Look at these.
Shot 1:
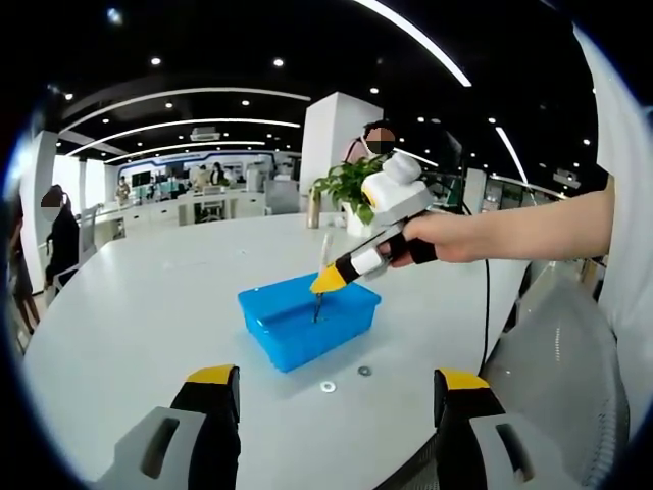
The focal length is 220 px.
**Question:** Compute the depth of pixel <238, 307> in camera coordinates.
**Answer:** I'd say 33.9 cm.

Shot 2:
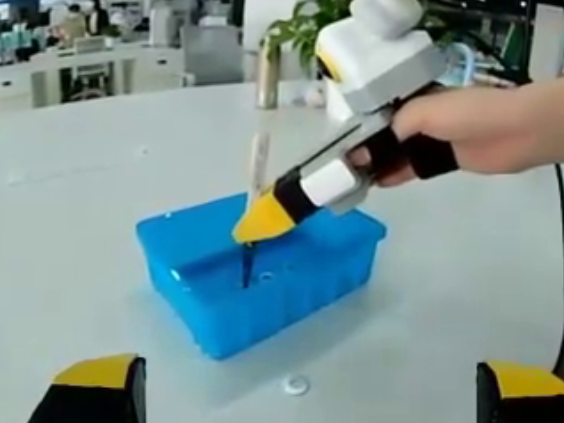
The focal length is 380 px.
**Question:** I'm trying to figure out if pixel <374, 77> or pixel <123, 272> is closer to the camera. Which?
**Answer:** Pretty sure it's pixel <374, 77>.

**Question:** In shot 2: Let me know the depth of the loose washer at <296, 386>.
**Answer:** The loose washer at <296, 386> sits about 22.4 cm away.

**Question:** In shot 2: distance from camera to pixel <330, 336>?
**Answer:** About 26.6 cm.

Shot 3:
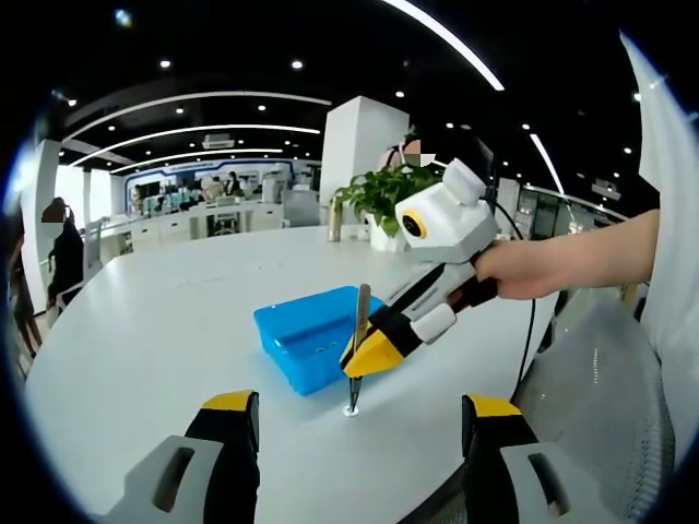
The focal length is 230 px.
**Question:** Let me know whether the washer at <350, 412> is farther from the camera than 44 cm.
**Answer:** no

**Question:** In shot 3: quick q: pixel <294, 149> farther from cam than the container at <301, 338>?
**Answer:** yes

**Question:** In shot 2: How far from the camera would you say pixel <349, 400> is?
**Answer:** 21.4 cm or so.

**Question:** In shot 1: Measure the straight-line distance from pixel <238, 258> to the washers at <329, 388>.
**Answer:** Straight line: 44.4 cm.

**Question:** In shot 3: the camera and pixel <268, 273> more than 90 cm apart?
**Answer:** no

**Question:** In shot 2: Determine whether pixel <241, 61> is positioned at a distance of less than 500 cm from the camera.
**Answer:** yes

